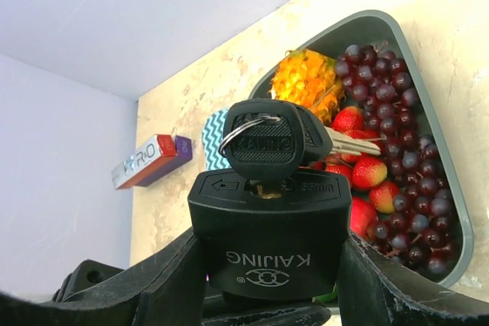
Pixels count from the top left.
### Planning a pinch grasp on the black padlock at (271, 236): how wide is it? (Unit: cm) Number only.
5.6

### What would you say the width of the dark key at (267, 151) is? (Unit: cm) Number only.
2.6

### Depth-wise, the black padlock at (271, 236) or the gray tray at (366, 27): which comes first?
black padlock

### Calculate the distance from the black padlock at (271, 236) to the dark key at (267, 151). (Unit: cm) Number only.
2.9

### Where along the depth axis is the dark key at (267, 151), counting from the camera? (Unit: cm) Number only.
11.3

